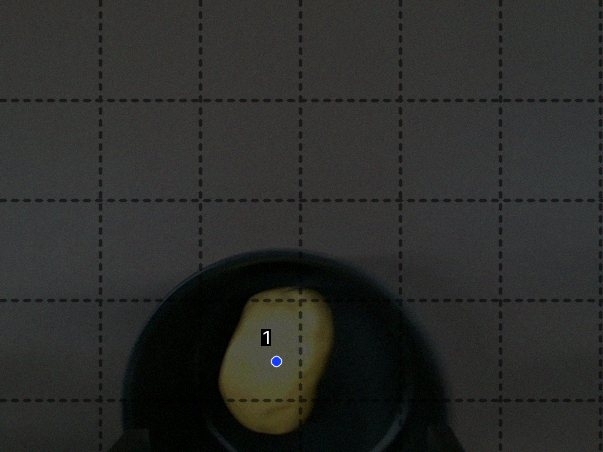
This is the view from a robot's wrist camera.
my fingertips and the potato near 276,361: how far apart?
11 centimeters

